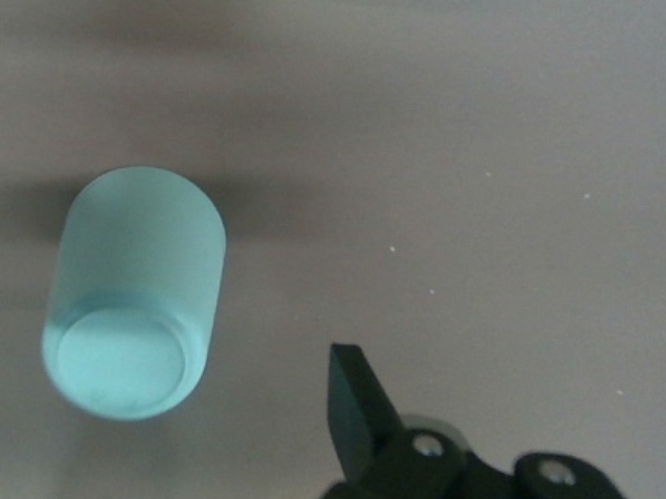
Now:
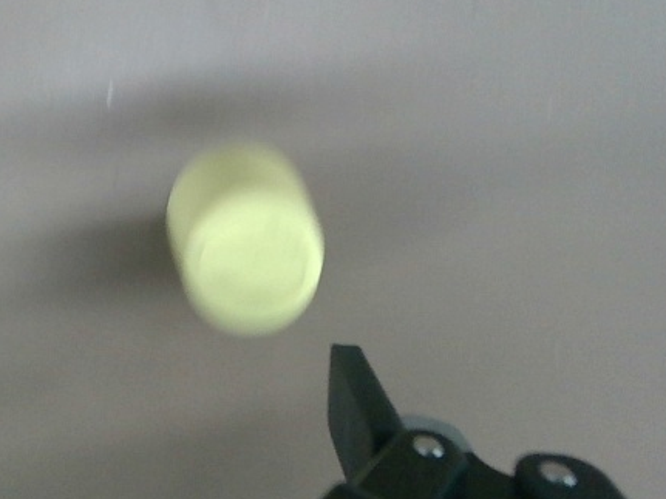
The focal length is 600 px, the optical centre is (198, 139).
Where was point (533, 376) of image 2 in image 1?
[547, 211]
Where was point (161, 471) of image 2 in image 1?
[74, 203]
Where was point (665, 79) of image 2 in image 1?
out of view
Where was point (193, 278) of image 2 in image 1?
out of view
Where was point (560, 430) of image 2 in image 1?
[549, 279]
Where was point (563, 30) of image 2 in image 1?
out of view
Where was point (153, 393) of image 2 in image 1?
[88, 104]
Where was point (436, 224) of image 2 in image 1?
out of view
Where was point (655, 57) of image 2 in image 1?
out of view
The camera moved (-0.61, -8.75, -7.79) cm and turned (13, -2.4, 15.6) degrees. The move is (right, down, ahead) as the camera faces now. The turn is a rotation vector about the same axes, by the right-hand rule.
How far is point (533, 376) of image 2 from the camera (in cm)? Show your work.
Match in image 1: (547, 211)
Lens distortion: small
Corrected for the turn = (547, 211) rotated by (-13, 2.4, -15.6) degrees = (621, 248)
Disparity in y = 248 − 376 = -128 px
Pixels from centre = 248 − 139 = 109 px
Depth = (focal length × move down − pixels from centre × move ahead) ÷ disparity = (600 × (-8.75) − 109 × (-7.79)) ÷ (-128) = (-5250 − (-849.11)) ÷ (-128) = -4400.89 ÷ (-128) = 34.4 cm
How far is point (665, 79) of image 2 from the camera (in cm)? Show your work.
Match in image 1: out of view, so can't triangulate
Estimated depth ≈ 32.1 cm
